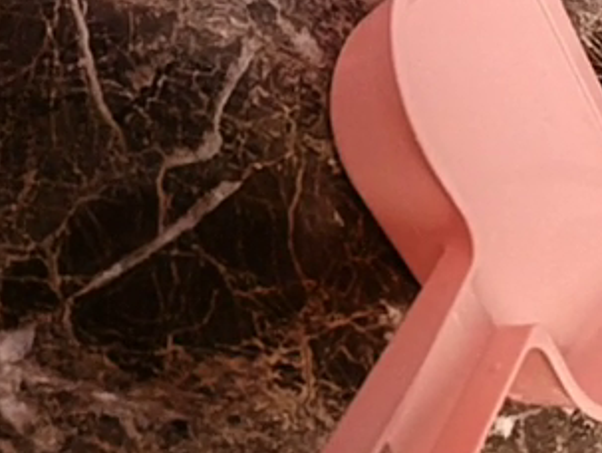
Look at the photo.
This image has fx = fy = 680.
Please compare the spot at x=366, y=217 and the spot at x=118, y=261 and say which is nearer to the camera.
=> the spot at x=118, y=261
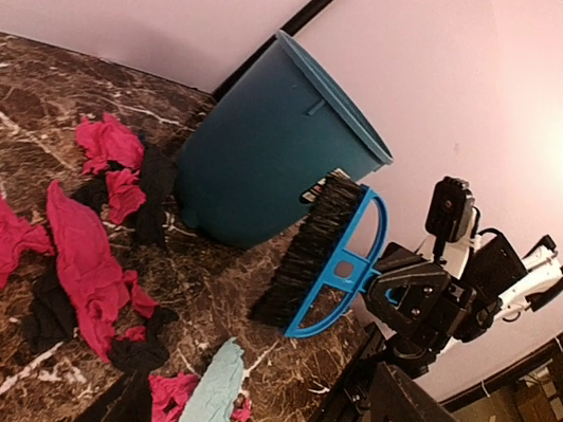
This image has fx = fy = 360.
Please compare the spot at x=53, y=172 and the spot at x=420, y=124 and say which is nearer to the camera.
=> the spot at x=53, y=172
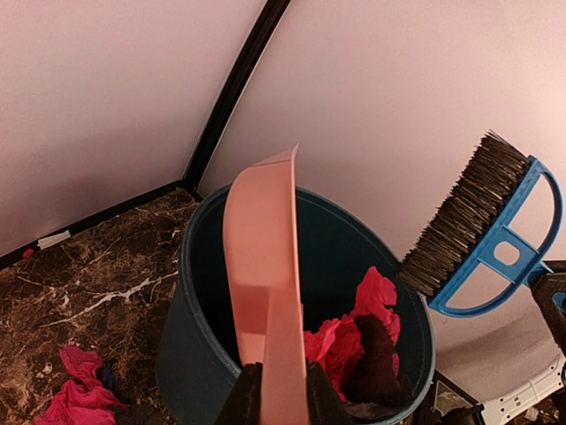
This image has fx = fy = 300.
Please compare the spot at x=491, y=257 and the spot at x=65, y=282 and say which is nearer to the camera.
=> the spot at x=491, y=257
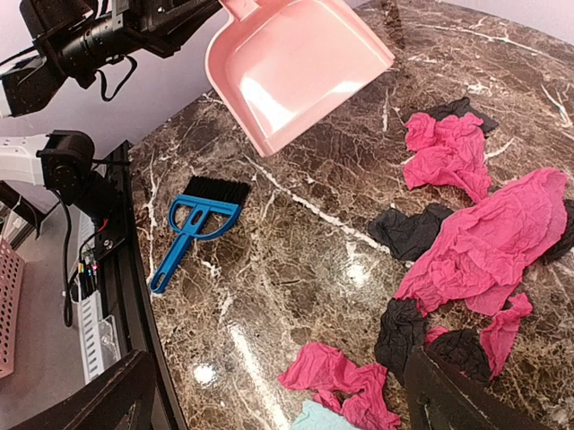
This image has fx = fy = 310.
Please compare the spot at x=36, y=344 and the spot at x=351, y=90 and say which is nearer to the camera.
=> the spot at x=351, y=90
